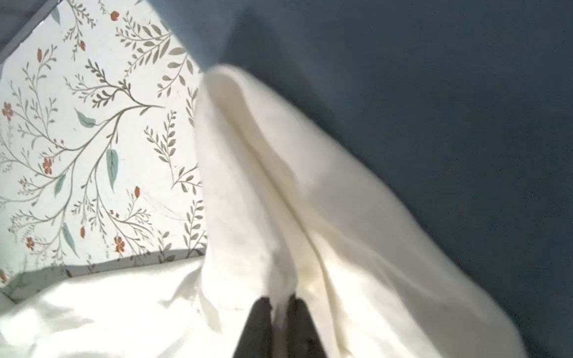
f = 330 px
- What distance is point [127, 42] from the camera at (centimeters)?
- Its depth is about 22.8 cm.
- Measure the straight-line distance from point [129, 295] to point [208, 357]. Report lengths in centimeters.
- My estimate is 8.1 cm.
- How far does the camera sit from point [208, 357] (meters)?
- About 0.256 m from the camera.
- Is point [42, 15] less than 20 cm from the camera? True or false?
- false
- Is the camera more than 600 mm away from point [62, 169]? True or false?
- false
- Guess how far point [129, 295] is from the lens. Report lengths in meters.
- Point [129, 295] sits about 0.282 m away.
